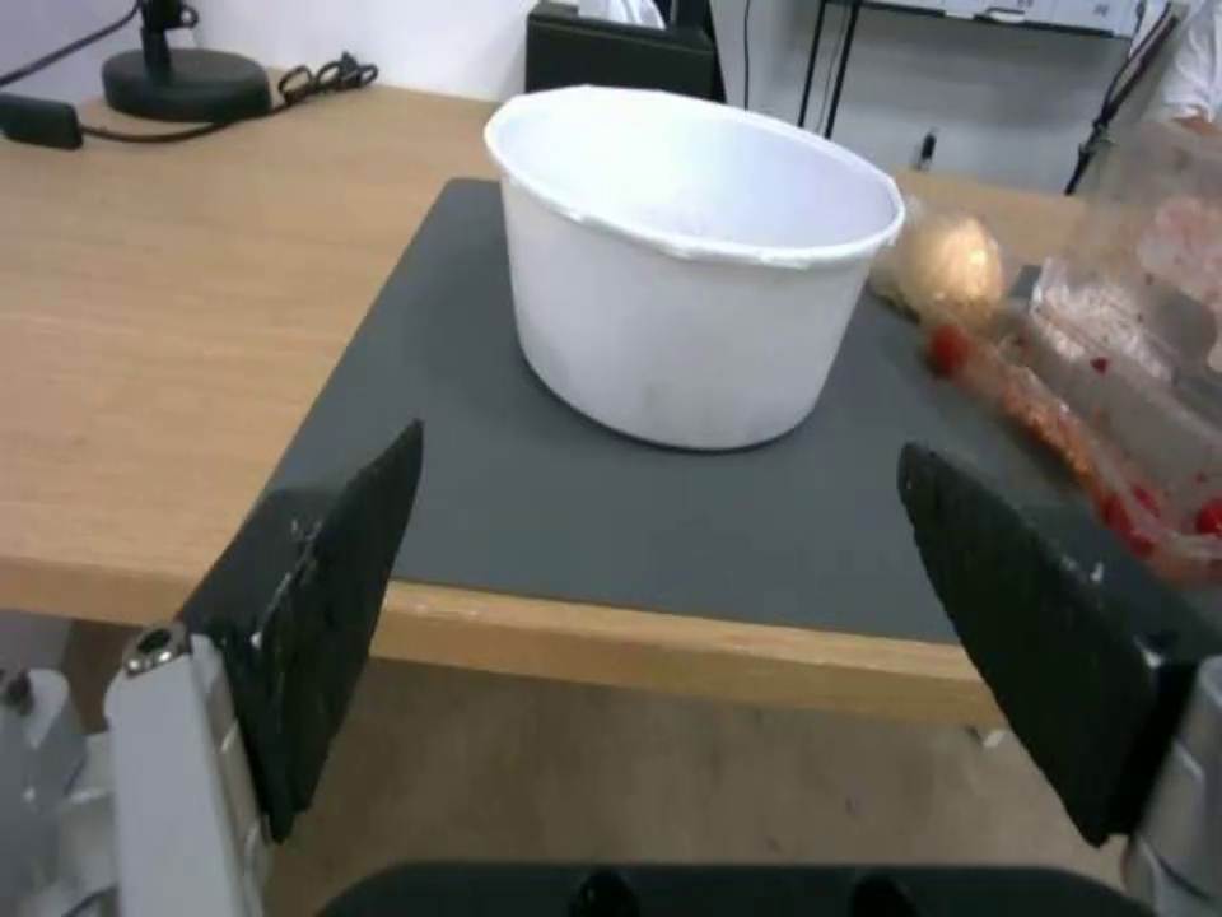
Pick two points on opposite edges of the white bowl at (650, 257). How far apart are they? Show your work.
Physical size ~ 18.2 cm
Edge pixels: (502, 200), (844, 333)
Size in the image = sqrt((844 - 502)**2 + (333 - 200)**2) = 367 px
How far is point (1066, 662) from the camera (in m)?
0.088
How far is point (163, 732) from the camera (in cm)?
6.5
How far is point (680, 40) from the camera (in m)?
0.652
